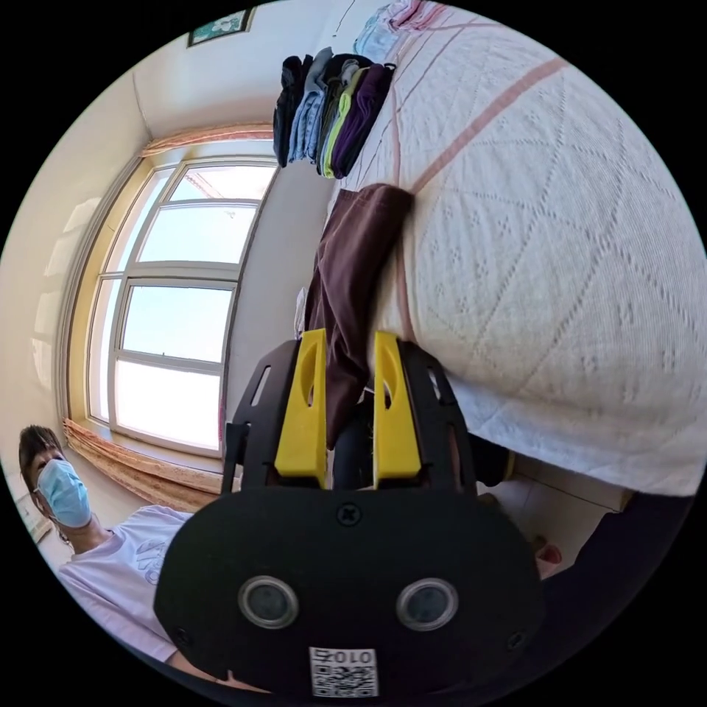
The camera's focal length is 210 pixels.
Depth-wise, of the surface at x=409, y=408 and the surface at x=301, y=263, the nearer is the surface at x=409, y=408.
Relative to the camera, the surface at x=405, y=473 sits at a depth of 0.060 metres.
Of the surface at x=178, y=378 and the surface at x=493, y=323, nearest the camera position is the surface at x=493, y=323.
